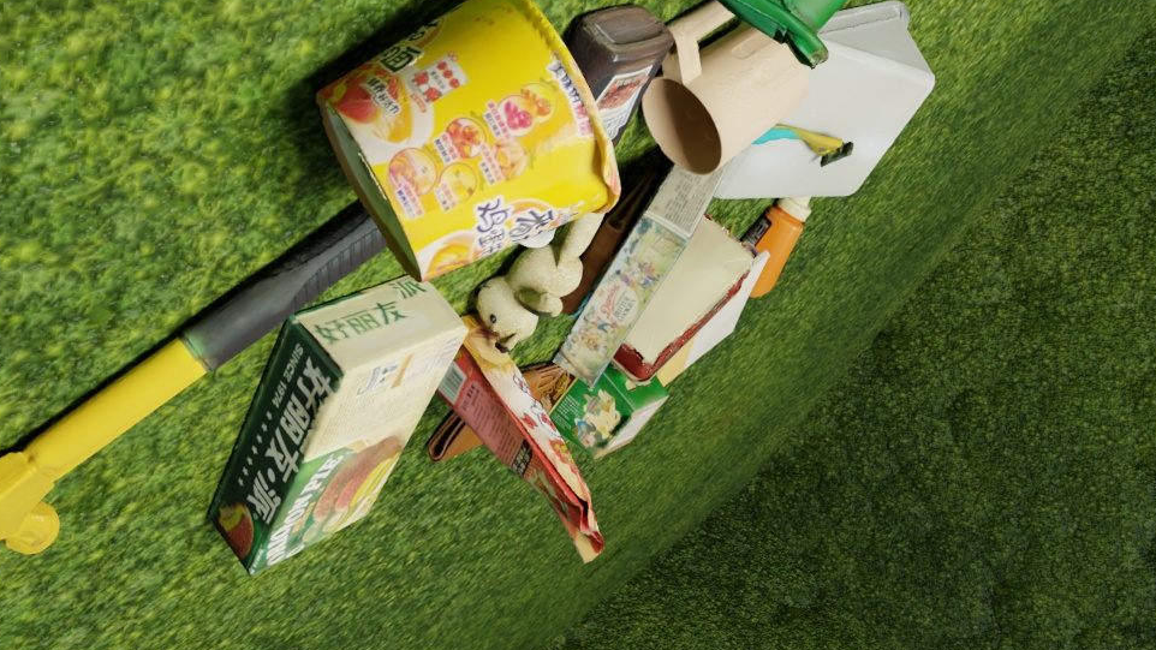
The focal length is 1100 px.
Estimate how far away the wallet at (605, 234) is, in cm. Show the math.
Opposite edges: (652, 168), (562, 312)
Real size ~ 14.5 cm
Apparent size = sqrt((652 - 562)**2 + (312 - 168)**2) = 170 px
Distance from the camera = focal length * real size / apparent size = 1100 * 14.5 / 170 = 93.8 cm
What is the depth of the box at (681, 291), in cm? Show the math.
Opposite edges: (729, 230), (633, 377)
Real size ~ 17.4 cm
Apparent size = sqrt((729 - 633)**2 + (377 - 230)**2) = 176 px
Distance from the camera = focal length * real size / apparent size = 1100 * 17.4 / 176 = 108.8 cm
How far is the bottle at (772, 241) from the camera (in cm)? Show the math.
Opposite edges: (802, 197), (751, 297)
Real size ~ 13.5 cm
Apparent size = sqrt((802 - 751)**2 + (297 - 197)**2) = 112 px
Distance from the camera = focal length * real size / apparent size = 1100 * 13.5 / 112 = 132.6 cm
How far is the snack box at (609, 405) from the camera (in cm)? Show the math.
Opposite edges: (657, 377), (590, 457)
Real size ~ 11.1 cm
Apparent size = sqrt((657 - 590)**2 + (457 - 377)**2) = 104 px
Distance from the camera = focal length * real size / apparent size = 1100 * 11.1 / 104 = 117.4 cm
